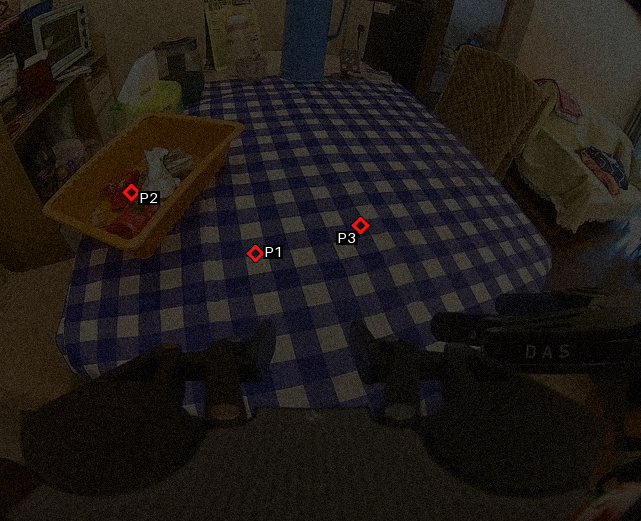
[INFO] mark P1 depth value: 36 centimeters
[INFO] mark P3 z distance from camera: 41 centimeters
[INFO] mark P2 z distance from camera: 39 centimeters
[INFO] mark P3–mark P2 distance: 34 centimeters
